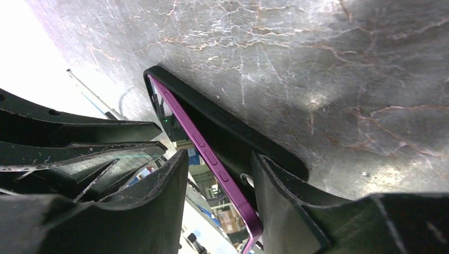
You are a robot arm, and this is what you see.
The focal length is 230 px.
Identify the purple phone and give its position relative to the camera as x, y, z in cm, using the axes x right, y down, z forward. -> (1.3, 4.6, 12.0)
